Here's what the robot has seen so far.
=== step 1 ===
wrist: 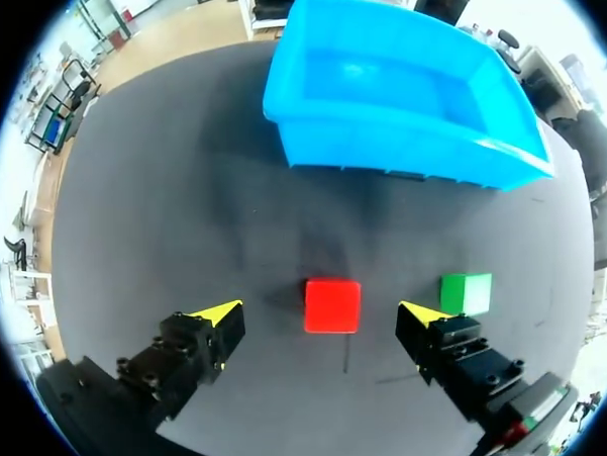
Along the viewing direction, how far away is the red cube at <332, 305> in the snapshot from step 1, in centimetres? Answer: 10.7
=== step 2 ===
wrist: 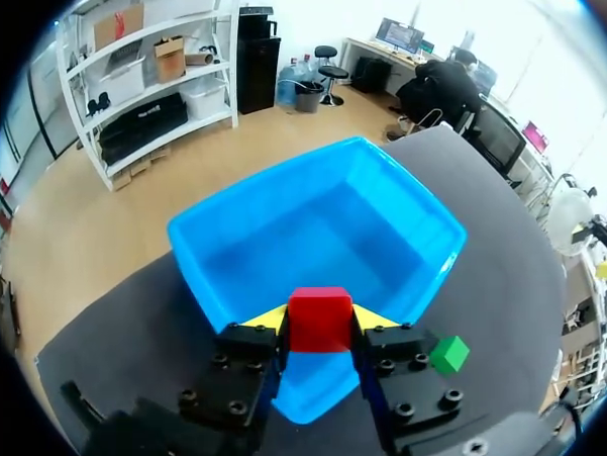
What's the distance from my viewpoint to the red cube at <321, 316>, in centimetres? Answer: 9.7
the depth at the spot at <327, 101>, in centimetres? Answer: 188.4
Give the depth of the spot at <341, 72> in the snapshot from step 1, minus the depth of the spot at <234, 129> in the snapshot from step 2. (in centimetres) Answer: -131.0
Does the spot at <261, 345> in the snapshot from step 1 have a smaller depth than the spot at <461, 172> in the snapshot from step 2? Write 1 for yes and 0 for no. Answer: 1
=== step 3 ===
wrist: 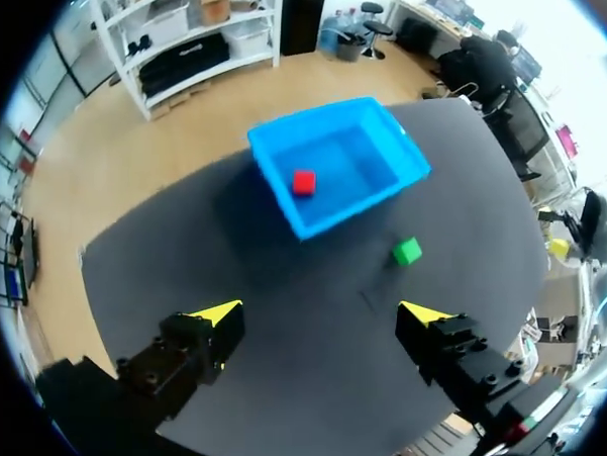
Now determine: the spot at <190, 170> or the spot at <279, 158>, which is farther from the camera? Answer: spot at <190, 170>
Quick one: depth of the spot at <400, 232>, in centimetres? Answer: 32.0
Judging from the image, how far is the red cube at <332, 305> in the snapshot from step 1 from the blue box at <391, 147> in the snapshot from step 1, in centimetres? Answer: 9.5
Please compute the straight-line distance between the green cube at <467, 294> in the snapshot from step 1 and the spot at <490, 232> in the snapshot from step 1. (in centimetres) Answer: 8.1
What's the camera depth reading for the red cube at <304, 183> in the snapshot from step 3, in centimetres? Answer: 28.9
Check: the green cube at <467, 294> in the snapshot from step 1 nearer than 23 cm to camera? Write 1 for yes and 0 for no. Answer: 1
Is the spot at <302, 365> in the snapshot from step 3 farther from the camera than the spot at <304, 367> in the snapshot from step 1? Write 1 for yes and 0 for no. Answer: 1
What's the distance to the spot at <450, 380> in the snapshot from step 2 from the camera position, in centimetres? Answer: 14.9
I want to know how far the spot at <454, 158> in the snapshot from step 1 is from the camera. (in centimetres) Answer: 10.7
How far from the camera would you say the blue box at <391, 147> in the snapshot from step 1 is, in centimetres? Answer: 11.0
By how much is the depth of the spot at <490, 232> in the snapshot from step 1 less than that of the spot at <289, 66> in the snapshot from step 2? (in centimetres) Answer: 136.0
